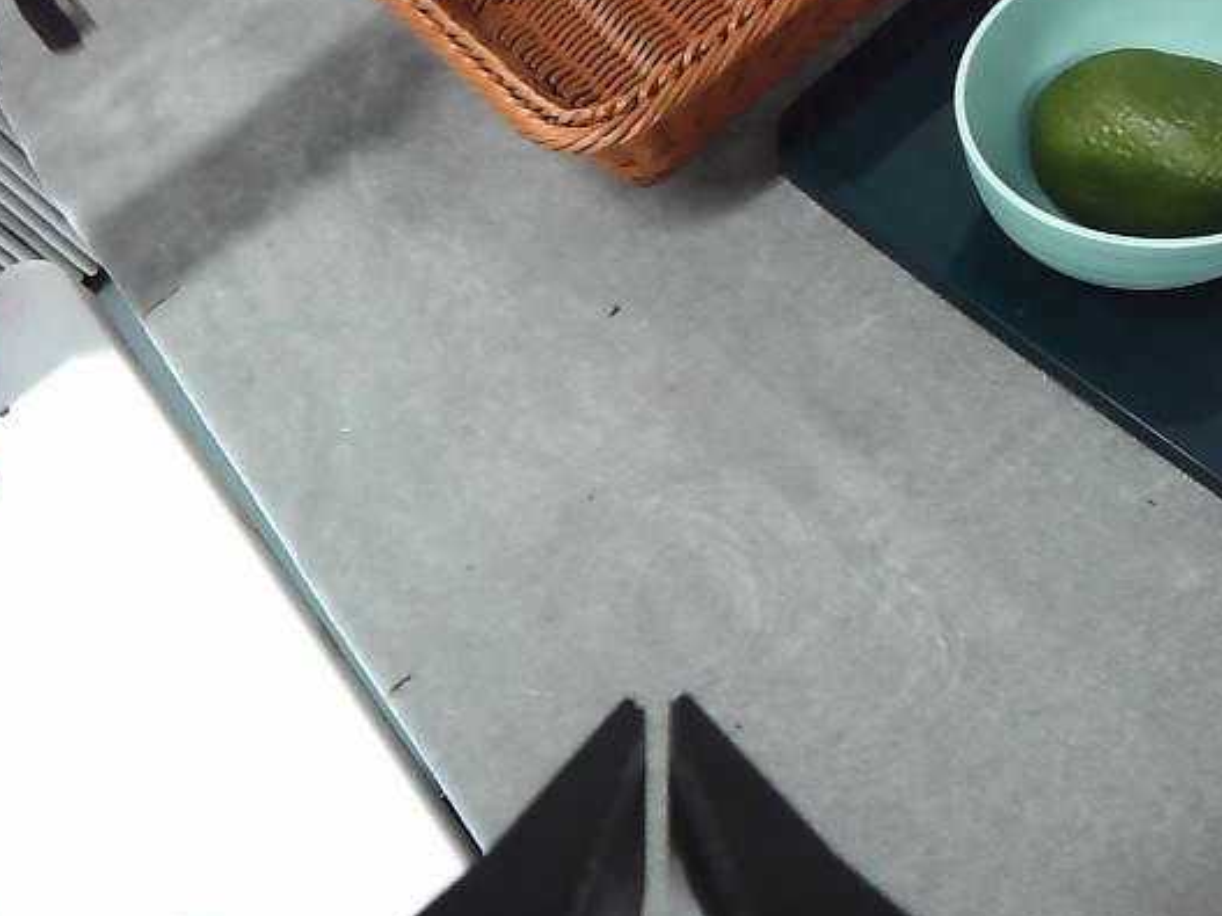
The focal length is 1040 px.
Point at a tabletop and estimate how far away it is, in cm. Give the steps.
Pixel: (819, 624)
Opposite edges: (459, 800), (886, 260)
Apparent span = sqrt((886 - 459)**2 + (800 - 260)**2) = 688 px
Actual span ~ 23.9 cm
Distance = focal length * actual span / apparent span = 1040 * 23.9 / 688 = 36.1 cm
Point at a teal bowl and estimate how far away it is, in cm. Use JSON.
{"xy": [1005, 31], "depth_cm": 33.8}
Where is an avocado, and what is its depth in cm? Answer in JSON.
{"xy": [1167, 142], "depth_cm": 30.9}
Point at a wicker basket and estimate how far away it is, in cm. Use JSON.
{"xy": [587, 31], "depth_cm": 45.7}
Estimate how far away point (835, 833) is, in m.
0.31
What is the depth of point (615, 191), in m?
0.43
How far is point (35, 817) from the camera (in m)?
0.37
